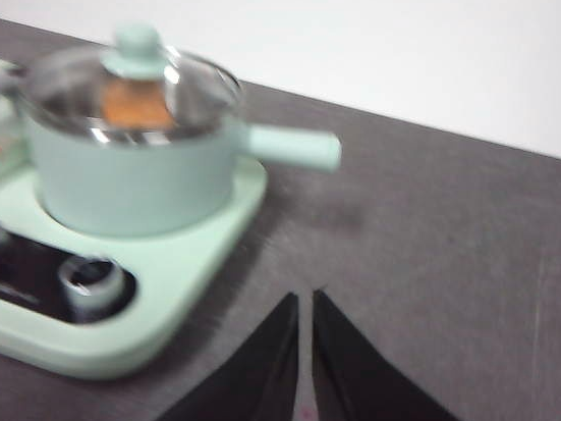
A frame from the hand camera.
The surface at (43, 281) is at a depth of 29.8 cm.
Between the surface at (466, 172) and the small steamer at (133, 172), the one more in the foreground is the small steamer at (133, 172).
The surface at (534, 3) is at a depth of 58.9 cm.
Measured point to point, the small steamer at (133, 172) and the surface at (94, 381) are 13.8 cm apart.
